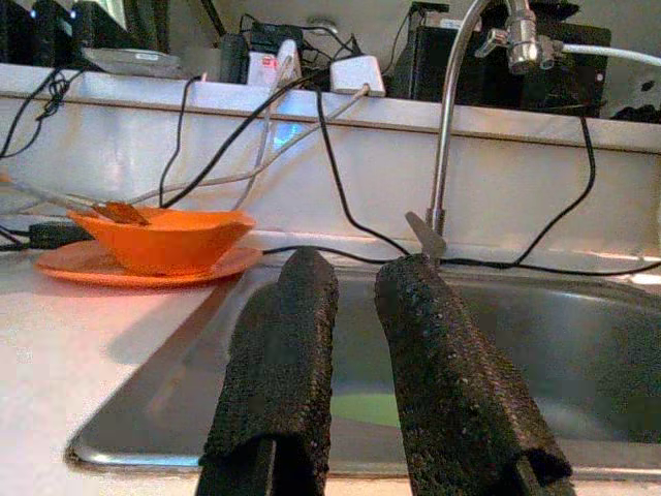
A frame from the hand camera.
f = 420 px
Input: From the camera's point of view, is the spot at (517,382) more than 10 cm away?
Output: nope
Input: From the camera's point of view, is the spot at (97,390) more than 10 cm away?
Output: yep
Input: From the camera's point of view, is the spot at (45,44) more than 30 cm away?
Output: yep
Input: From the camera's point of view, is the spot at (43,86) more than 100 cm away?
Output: nope
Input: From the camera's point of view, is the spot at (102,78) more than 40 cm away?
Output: yep
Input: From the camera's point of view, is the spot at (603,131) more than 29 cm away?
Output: yep
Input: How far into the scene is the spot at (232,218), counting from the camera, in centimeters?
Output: 50.4 cm
